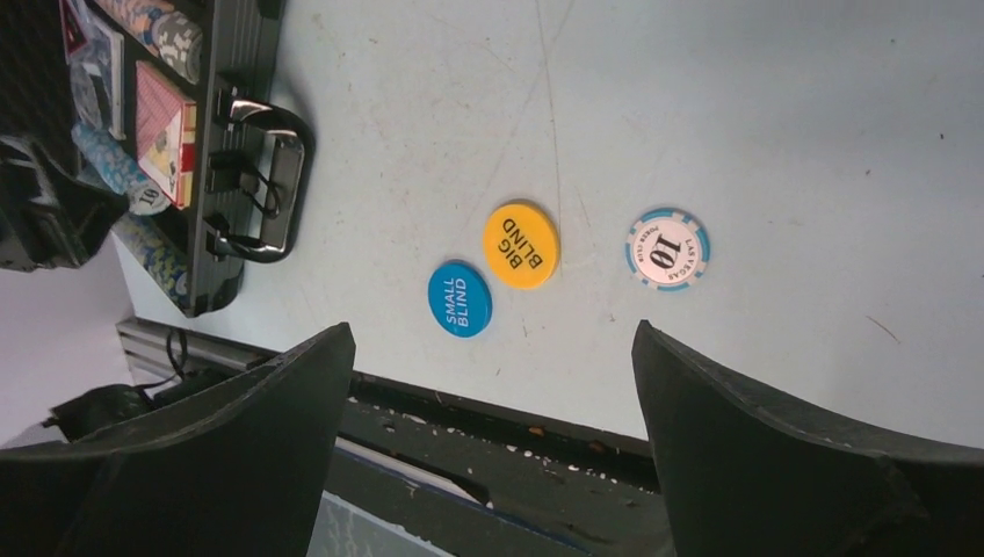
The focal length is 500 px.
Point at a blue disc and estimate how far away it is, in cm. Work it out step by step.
Location: (460, 296)
Edges: (439, 268), (481, 331)
Size in pixels = √((481 − 439)² + (331 − 268)²) = 76 px
Actual size ≈ 4.9 cm
Depth = focal length × actual size ÷ size in pixels = 500 × 4.9 ÷ 76 = 32.2 cm
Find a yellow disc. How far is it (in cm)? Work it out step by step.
Location: (521, 243)
Edges: (521, 202), (521, 288)
Size in pixels = 288 − 202 = 86 px
Actual size ≈ 5.0 cm
Depth = focal length × actual size ÷ size in pixels = 500 × 5.0 ÷ 86 = 29.1 cm
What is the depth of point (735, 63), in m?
0.208
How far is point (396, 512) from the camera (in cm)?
43.6
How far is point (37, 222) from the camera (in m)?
0.340
